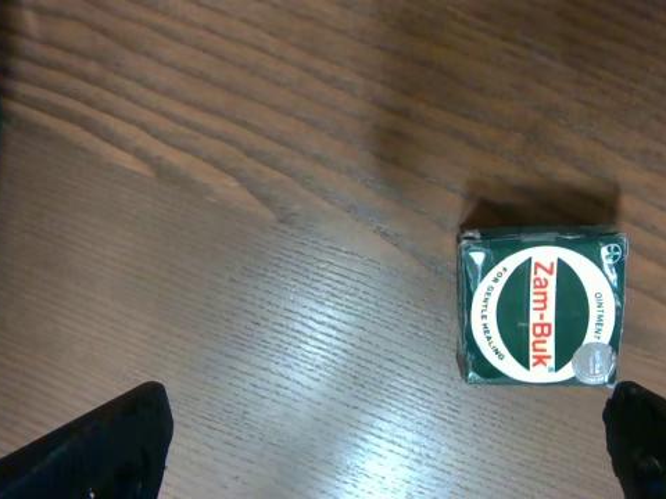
The estimated width of the teal packet is 2.5 in.
In this image, the depth of the teal packet is roughly 6.8 in.
